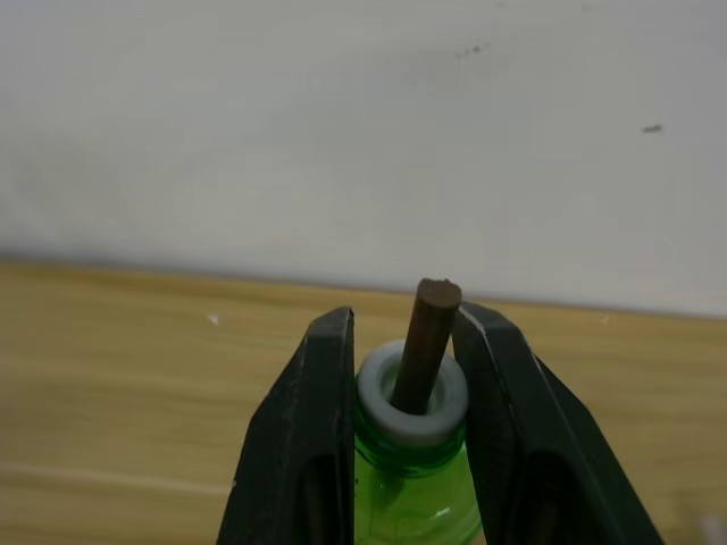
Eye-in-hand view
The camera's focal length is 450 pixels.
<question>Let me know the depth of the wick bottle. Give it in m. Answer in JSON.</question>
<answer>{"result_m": 0.080}</answer>
